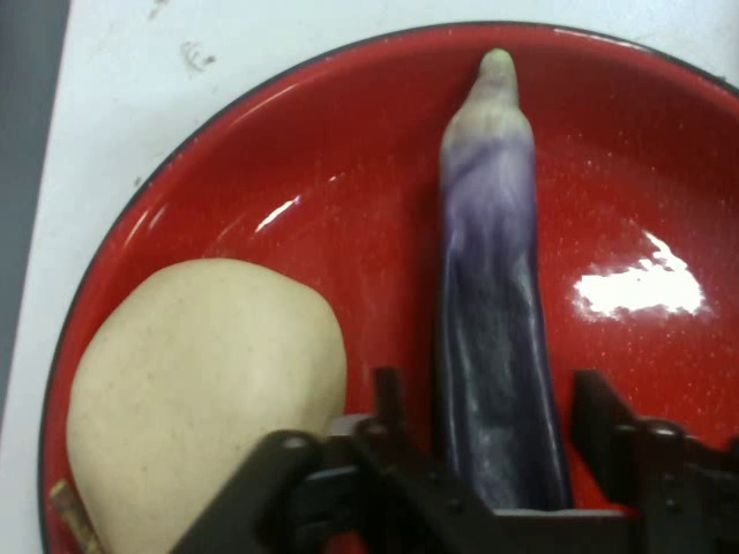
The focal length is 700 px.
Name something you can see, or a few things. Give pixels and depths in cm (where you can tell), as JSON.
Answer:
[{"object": "eggplant", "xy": [498, 335]}, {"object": "potato", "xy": [202, 388], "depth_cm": 18.8}]

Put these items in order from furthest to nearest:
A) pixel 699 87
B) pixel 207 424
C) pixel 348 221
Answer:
pixel 348 221, pixel 699 87, pixel 207 424

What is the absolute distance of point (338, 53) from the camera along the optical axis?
0.230 metres

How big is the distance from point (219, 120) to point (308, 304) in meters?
0.068

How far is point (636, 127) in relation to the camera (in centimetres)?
23.1

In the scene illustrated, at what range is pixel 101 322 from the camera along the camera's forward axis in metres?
0.209

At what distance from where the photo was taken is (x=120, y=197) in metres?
0.262

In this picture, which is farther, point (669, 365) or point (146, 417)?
point (669, 365)

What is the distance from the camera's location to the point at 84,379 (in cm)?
19.6

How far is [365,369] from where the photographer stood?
231 mm

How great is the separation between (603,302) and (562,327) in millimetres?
15

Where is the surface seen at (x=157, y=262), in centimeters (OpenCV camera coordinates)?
(-6.9, -0.4, 22.7)

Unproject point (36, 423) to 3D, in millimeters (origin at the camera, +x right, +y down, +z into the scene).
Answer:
(-114, 50, 241)

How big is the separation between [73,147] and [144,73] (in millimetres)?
40

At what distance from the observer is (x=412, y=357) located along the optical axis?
23.1cm

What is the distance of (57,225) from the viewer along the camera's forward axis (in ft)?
0.860

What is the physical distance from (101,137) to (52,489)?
0.447 ft

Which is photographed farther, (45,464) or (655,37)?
(655,37)
